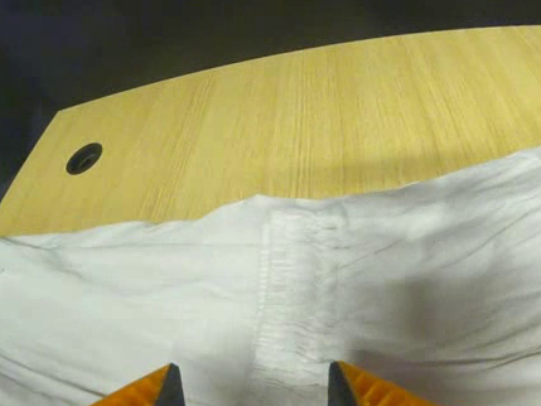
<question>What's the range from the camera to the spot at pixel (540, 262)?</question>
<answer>approx. 20.0 centimeters</answer>
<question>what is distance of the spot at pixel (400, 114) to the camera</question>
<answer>approx. 35.8 centimeters</answer>
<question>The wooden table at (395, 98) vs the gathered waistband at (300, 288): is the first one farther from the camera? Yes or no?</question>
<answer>yes</answer>
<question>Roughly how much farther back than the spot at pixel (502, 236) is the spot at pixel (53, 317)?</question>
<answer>approx. 7.3 centimeters</answer>
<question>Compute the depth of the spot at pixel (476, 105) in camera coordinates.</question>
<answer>approx. 33.7 centimeters</answer>
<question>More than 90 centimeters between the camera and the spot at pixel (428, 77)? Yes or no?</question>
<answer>no</answer>
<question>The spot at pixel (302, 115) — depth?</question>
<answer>approx. 39.6 centimeters</answer>
